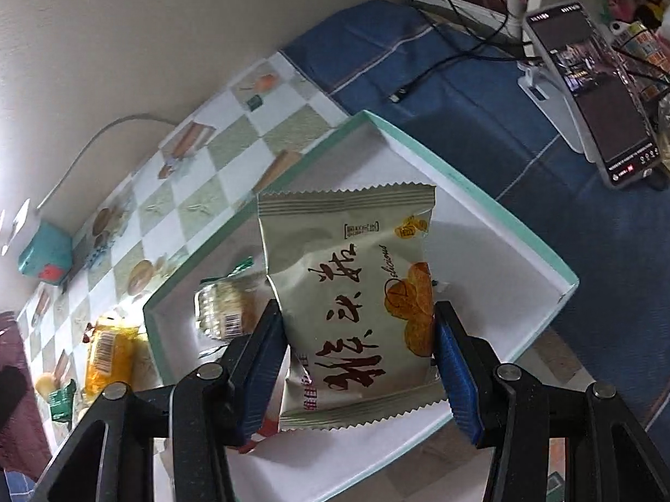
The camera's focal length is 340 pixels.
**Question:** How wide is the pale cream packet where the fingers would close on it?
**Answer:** 5.0 cm, roughly.

